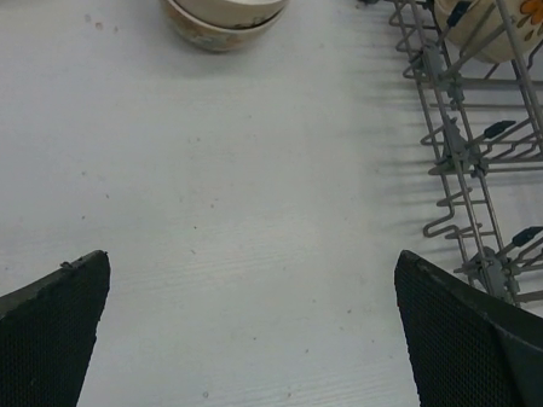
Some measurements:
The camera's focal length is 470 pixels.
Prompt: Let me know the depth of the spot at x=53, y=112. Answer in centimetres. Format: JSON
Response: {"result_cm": 36.6}

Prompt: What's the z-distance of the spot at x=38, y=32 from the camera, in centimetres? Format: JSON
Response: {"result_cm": 38.0}

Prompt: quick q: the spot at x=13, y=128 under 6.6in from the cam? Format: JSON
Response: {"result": false}

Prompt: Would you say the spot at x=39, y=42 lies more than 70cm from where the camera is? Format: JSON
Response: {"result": false}

